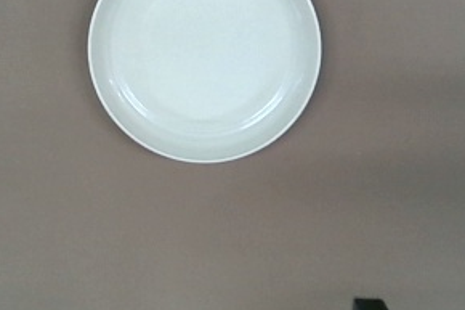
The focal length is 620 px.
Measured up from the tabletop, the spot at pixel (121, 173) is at 0.00 m.
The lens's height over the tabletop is 0.54 m.
